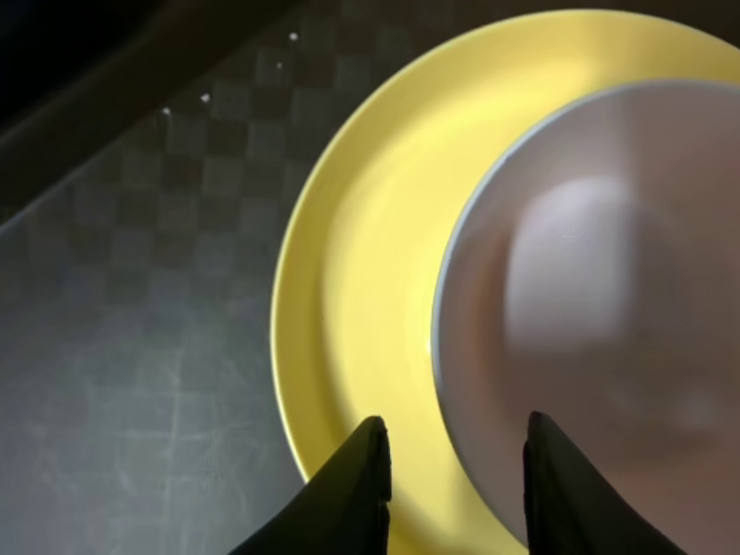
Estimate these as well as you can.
Mirror this picture across its horizontal midline: is the pinkish-white bowl seen at x=683, y=293 now right or left of centre? -> Right.
Which side should I shove the pinkish-white bowl seen at x=683, y=293 from, right or left, so it slides out of the frame across the closer side edge? -> Left.
